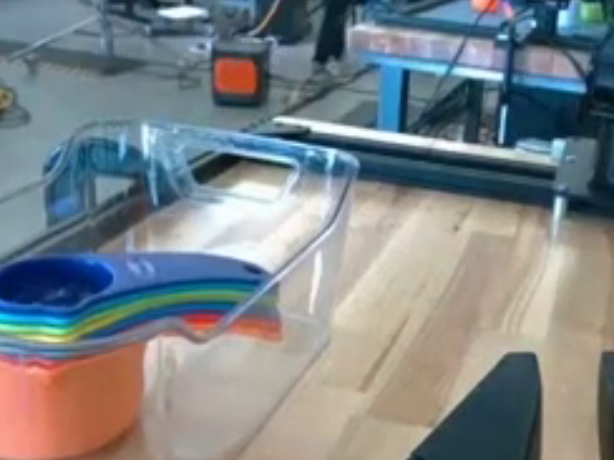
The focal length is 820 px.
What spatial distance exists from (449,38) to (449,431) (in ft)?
5.71

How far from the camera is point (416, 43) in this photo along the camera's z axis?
5.774 feet

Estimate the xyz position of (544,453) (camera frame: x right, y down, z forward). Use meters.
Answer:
(0.116, 0.110, 0.384)

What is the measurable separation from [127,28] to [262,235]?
14.526ft

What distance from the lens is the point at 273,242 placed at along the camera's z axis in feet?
2.09

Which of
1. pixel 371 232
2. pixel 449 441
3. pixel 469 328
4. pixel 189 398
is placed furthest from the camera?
pixel 371 232

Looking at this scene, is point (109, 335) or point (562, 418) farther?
point (562, 418)

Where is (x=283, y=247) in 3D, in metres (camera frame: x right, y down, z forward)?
(-0.015, 0.013, 0.626)

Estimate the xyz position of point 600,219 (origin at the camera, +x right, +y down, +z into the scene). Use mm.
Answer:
(262, -10, 699)

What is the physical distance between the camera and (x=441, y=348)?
487 mm

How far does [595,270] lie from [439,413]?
0.24m

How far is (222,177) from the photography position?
0.78 meters

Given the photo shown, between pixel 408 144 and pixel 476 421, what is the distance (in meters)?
0.76

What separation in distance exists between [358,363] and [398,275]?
127 millimetres

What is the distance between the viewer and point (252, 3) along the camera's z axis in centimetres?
457.6

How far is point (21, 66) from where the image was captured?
4699 millimetres

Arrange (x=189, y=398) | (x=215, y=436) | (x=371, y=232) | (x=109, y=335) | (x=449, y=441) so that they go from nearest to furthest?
1. (x=449, y=441)
2. (x=109, y=335)
3. (x=215, y=436)
4. (x=189, y=398)
5. (x=371, y=232)

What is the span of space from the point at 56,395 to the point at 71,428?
0.02 meters

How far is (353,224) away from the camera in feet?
2.23

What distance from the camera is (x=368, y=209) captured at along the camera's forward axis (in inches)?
28.07

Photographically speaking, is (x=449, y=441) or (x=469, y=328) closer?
(x=449, y=441)

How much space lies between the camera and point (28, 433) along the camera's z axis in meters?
0.38

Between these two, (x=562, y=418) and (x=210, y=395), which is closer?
(x=562, y=418)
